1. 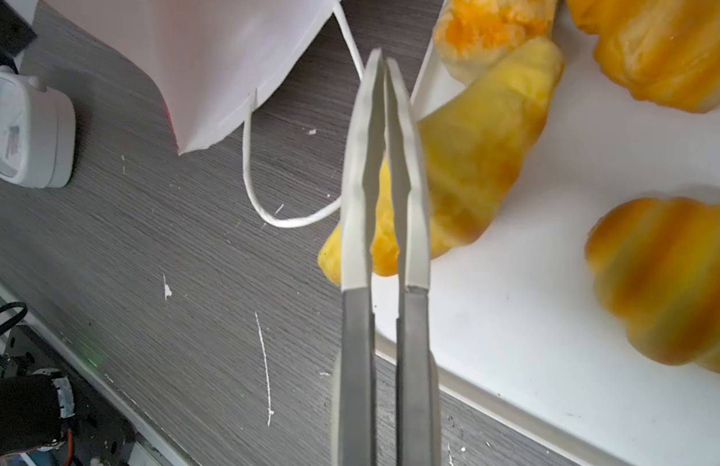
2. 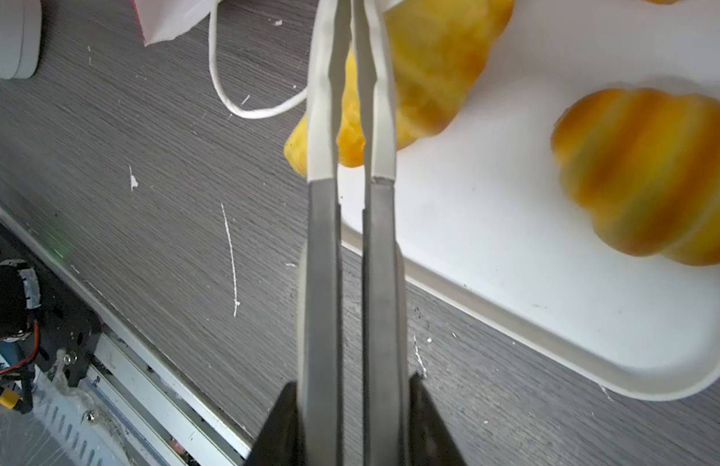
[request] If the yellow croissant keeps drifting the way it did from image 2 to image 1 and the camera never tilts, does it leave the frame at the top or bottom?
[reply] bottom
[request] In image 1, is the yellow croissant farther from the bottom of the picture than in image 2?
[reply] no
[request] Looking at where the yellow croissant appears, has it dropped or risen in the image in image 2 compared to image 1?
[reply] risen
